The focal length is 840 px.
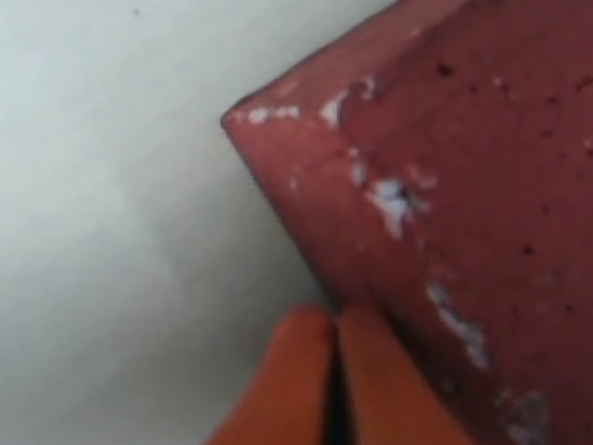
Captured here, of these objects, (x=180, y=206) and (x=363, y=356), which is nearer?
(x=363, y=356)

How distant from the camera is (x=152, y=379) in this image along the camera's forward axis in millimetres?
138

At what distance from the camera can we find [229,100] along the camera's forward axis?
0.14m

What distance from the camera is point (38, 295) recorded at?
0.13 meters

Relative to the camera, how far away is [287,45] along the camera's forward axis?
0.14 m

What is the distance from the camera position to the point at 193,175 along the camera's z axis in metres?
0.14

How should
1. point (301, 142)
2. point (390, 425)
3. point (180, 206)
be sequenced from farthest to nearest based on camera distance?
point (180, 206) → point (301, 142) → point (390, 425)

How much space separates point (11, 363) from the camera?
0.430ft

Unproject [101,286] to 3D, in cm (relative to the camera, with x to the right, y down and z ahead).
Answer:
(-3.1, 1.0, 13.5)

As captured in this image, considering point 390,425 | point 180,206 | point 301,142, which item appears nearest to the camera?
point 390,425

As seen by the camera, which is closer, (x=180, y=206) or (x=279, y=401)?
(x=279, y=401)

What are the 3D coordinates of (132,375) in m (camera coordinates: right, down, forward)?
(-0.026, 0.024, 0.137)

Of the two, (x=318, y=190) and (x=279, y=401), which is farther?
(x=318, y=190)

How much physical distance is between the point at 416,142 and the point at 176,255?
5.5cm

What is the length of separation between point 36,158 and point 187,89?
0.03 metres

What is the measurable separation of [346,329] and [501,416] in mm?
21

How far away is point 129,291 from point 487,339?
61mm

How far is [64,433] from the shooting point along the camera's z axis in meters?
0.13

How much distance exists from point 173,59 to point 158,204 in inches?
0.93

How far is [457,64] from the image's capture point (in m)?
0.10

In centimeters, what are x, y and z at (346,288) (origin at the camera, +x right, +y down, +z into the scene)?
(0.8, 1.0, 12.8)

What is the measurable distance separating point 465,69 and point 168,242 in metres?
0.06

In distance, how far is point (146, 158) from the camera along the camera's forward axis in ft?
0.45
